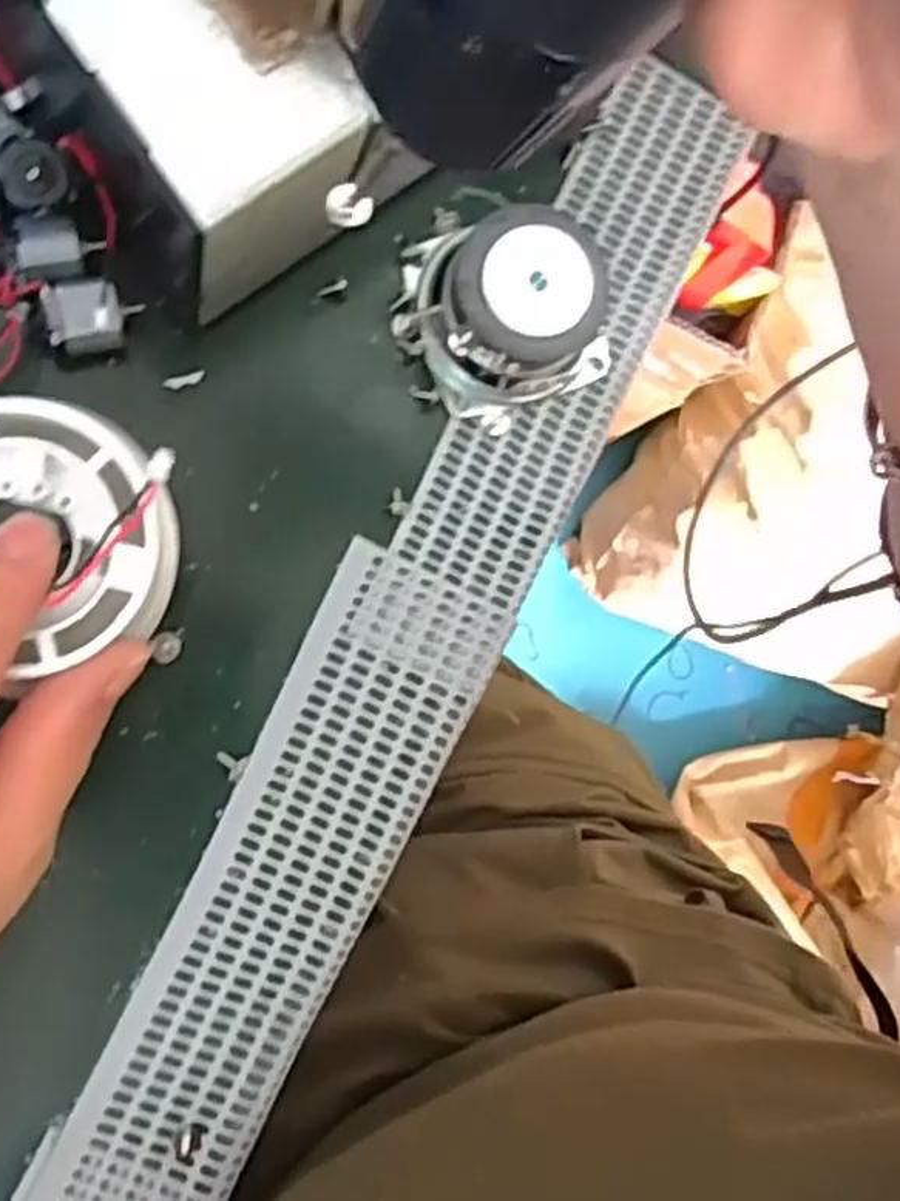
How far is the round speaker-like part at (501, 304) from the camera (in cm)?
29.0
